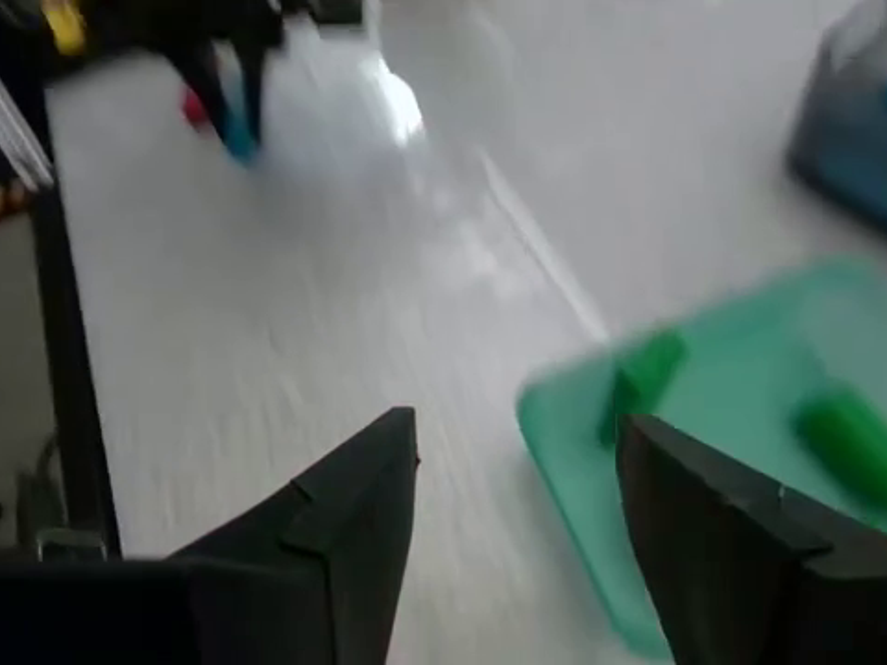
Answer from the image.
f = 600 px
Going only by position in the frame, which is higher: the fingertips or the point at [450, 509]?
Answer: The fingertips are higher in the frame.
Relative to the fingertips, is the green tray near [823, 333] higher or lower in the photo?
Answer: In the photo, the green tray near [823, 333] appears higher than the fingertips.
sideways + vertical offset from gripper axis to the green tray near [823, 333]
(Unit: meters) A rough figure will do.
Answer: You'd move 0.19 m right and 0.06 m down.
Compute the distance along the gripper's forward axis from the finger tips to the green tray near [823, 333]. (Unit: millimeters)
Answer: 221 mm or so.
